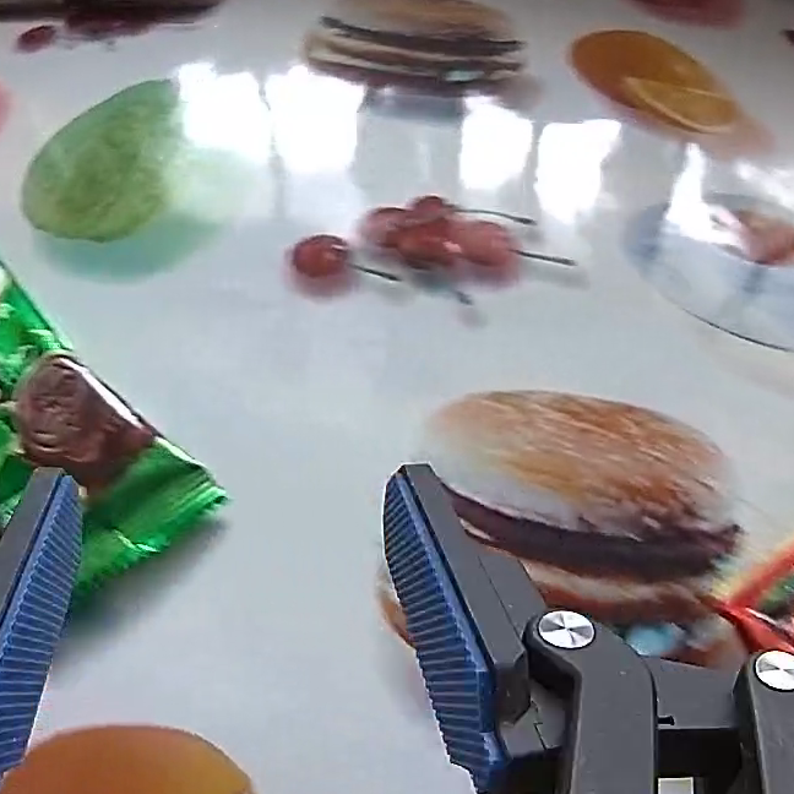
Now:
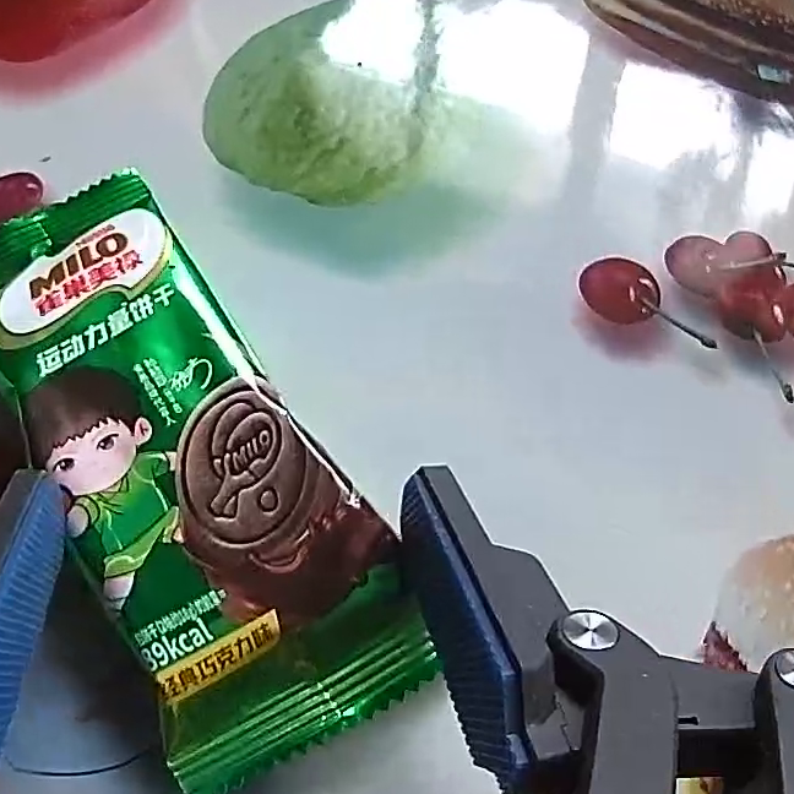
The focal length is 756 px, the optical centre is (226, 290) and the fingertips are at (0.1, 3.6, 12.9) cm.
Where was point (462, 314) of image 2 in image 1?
[205, 294]
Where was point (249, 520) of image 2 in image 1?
[61, 433]
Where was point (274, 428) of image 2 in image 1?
[74, 378]
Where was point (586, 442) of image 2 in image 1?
[298, 360]
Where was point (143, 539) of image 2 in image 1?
out of view
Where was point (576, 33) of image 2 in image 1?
[295, 83]
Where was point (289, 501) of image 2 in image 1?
[86, 418]
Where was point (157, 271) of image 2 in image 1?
[0, 298]
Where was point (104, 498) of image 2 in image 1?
out of view
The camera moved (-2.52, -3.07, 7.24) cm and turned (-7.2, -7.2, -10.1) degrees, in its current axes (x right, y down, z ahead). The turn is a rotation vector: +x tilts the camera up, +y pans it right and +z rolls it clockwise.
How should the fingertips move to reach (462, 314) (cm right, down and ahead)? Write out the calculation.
Same point in image 1: (205, 294)
Lens distortion: small
Without the rotation = (205, 294) rotated by (7.2, 7.2, 10.1) degrees = (308, 203)
Shift in x = 308 - 462 = -154 px
Pixels from centre = 308 - 226 = 82 px
Depth = (focal length * move right - pixels from centre * move ahead) / shift = (756 * (-2.52) - 82 * 7.24) / (-154) = (-1905.12 - 593.68) / (-154) = -2498.8 / (-154) = 16.2 cm
Right of the camera = (x - centre x) * depth / focal length = (462 - 226) * 16.2 / 756 = 5.1 cm
Down from the camera = (y - centre y) * depth / focal length = (314 - 290) * 16.2 / 756 = 0.5 cm
From the fingertips = (right, down, depth) - fingertips = (5.1, 0.5, 16.2) - (0.1, 3.6, 12.9) = (5.0, -3.1, 3.3) cm
Between the fingers? no
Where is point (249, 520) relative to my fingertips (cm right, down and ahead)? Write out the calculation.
Same point in image 1: (61, 433)
Lens distortion: small
Without the rotation = (61, 433) rotated by (7.2, 7.2, 10.1) degrees = (146, 313)
Shift in y = 313 - 520 = -207 px
Pixels from centre = 313 - 290 = 23 px
Depth = (focal length * move down - pixels from centre * move ahead) / shift = (756 * (-3.07) - 23 * 7.24) / (-207) = (-2320.92 - 166.52) / (-207) = -2487.44 / (-207) = 12.0 cm
Right of the camera ~ 0.4 cm
Down from the camera ~ 3.8 cm
From the fingertips = (right, down, depth) - fingertips = (0.4, 3.8, 12.0) - (0.1, 3.6, 12.9) = (0.3, 0.2, -0.9) cm
Between the fingers? yes
